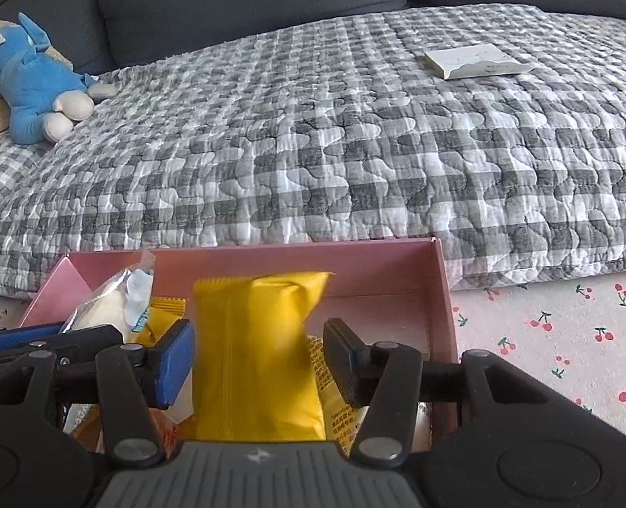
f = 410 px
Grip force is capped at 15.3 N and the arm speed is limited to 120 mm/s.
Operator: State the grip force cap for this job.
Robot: 15.3 N
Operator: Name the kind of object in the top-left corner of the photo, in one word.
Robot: Toy
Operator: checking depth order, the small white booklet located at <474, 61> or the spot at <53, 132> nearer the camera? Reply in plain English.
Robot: The small white booklet located at <474, 61>, by the look of it.
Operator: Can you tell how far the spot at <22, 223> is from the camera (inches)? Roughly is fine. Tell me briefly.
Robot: 13in, roughly.
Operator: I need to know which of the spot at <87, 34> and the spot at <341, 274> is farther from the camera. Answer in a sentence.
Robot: The spot at <87, 34> is the farther one.
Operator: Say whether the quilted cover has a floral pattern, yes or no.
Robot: No, the quilted cover has a grey and white checked pattern.
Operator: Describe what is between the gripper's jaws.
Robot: A shiny yellow packet is between the gripper's jaws.
